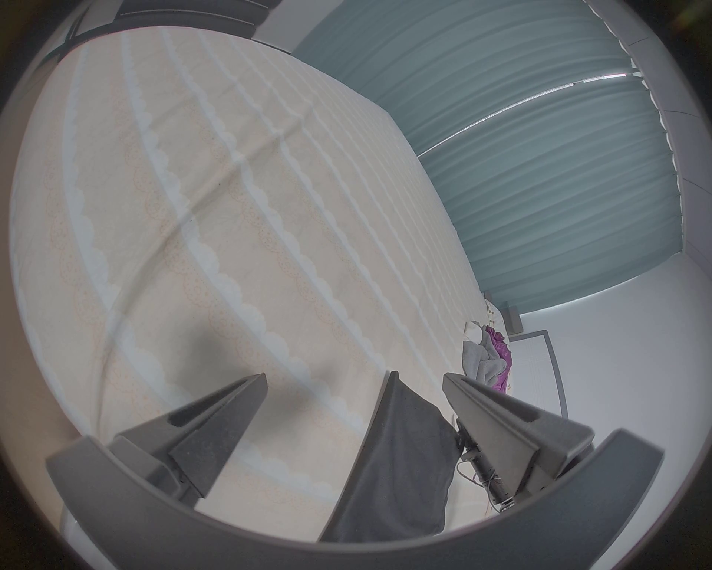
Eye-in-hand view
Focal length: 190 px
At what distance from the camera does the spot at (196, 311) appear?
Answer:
It's about 10.6 cm away.
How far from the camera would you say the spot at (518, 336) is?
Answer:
Its depth is about 132.8 cm.
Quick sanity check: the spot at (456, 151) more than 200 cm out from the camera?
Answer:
Nope
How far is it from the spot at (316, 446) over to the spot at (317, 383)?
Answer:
Straight line: 5.8 cm.
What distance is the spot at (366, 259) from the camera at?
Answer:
I'd estimate 27.1 cm.
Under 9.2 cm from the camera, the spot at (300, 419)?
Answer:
Nope
